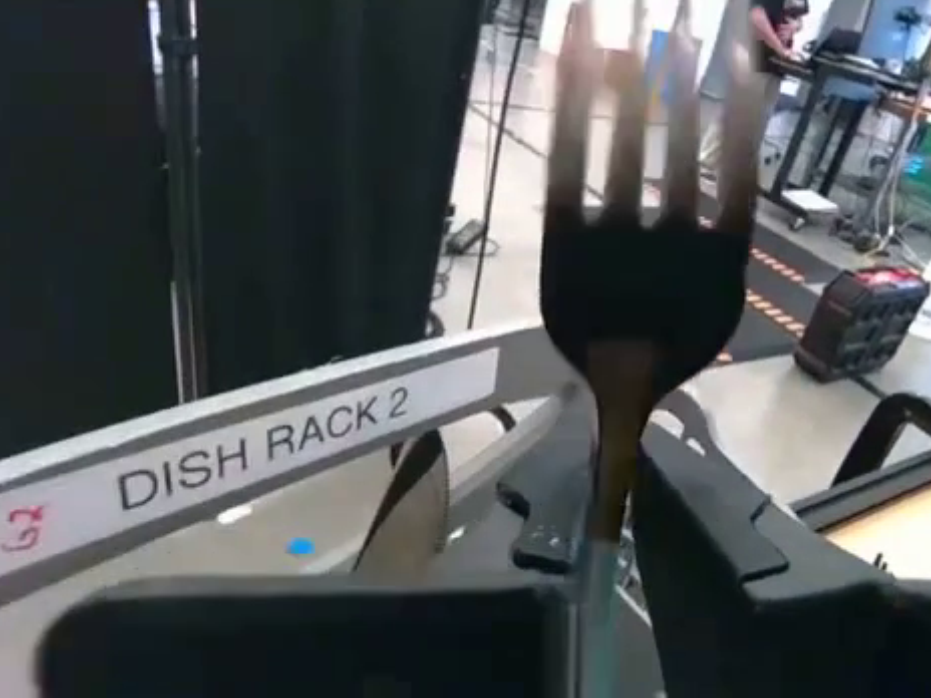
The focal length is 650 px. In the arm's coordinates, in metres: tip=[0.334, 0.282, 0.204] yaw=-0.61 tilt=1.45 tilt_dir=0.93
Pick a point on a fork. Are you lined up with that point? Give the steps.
Fork: pixel (641, 257)
Where the gripper would land if it went straight down: (621, 456)
Offset right in the image ≈ -0.007 m (measured in the arm's xy plane; from this camera angle, the point appears right of the landing spot)
Offset up in the image ≈ -0.005 m (measured in the arm's xy plane; from this camera angle, the point appears above the landing spot)
Image right, in the arm's axes = (cos(yaw), sin(yaw)) = (cos(-0.61), sin(-0.61)) = (0.820, -0.573)
Image up, in the arm's axes = (-sin(yaw), cos(yaw)) = (0.573, 0.820)
Move = offset right × image right + offset up × image up = -0.007 × (0.820, -0.573) + (-0.005) × (0.573, 0.820) = (-0.009, 0.000) m
Target = tip + move = (0.334, 0.282) + (-0.009, 0.000) = (0.325, 0.282) m
Distance to move = √((-0.009)² + 0.000²) = 0.009 m
Lined up (within 0.02 m)? 0.009 < 0.02, so yes
